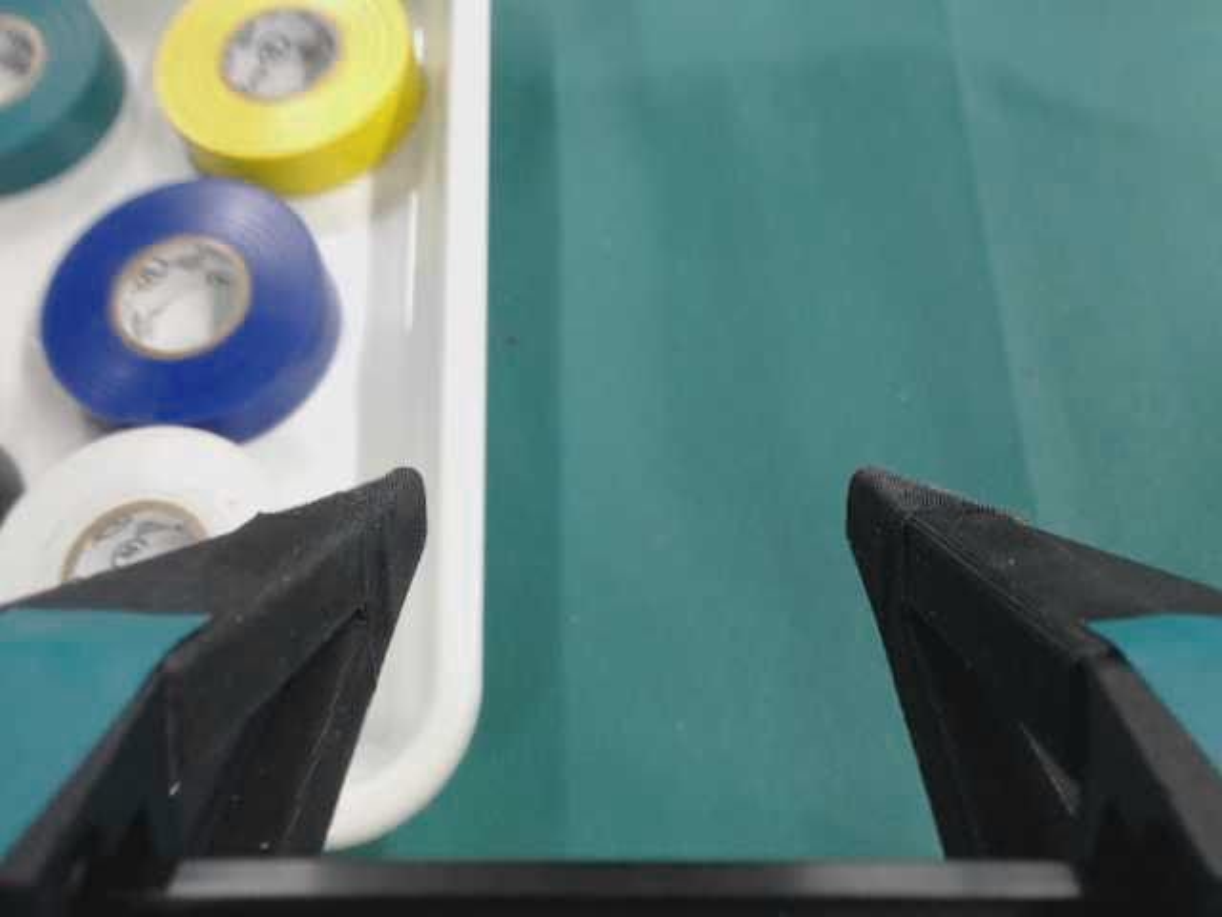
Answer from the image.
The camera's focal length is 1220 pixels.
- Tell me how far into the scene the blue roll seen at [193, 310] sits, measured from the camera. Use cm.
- Its depth is about 33.4cm.
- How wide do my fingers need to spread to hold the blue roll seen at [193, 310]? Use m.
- roughly 0.076m
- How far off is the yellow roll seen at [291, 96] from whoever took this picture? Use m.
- 0.339m.
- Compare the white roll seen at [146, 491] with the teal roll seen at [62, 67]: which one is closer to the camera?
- Pretty sure it's the white roll.
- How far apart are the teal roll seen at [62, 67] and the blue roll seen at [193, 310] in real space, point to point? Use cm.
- Around 8.7cm, point to point.
